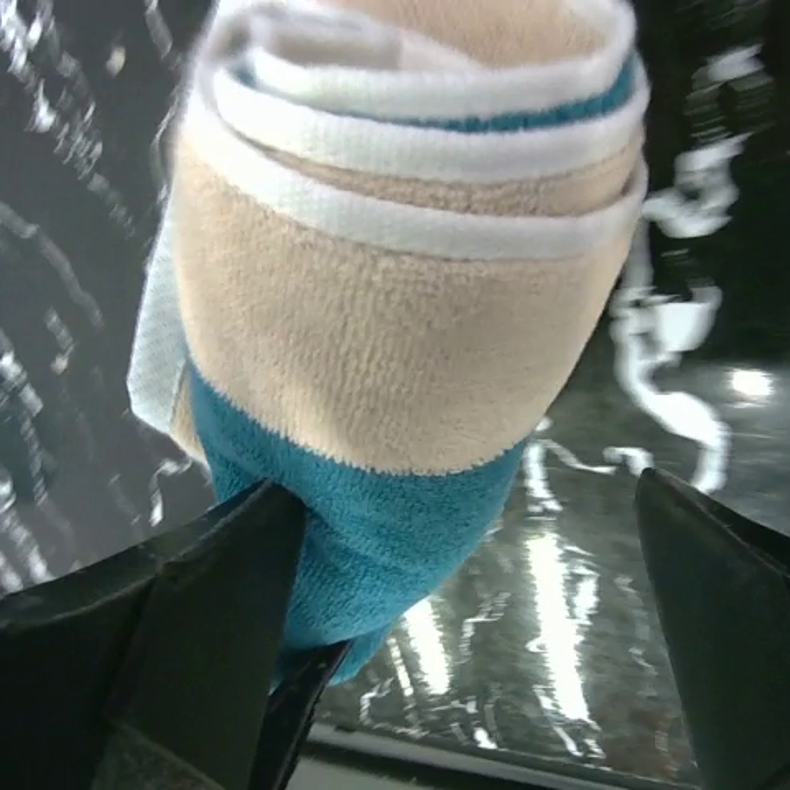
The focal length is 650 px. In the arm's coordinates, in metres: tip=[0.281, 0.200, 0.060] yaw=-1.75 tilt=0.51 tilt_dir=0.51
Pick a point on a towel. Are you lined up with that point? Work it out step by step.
Towel: at (410, 176)
Where the gripper would land: (469, 485)
Error right in the picture ≈ -0.001 m
Error up in the picture ≈ 0.071 m
Picture right, in the arm's axes = (cos(yaw), sin(yaw)) = (cos(-1.75), sin(-1.75)) = (-0.178, -0.984)
Picture up, in the arm's axes = (-sin(yaw), cos(yaw)) = (0.984, -0.178)
Move = error right × picture right + error up × picture up = -0.001 × (-0.178, -0.984) + 0.071 × (0.984, -0.178) = (0.070, -0.012) m
Target = tip + move = (0.281, 0.200) + (0.070, -0.012) = (0.351, 0.188) m
Length of the move = √(0.070² + (-0.012)²) = 0.071 m
Lined up (within 0.02 m)? 0.071 ≥ 0.02, so no
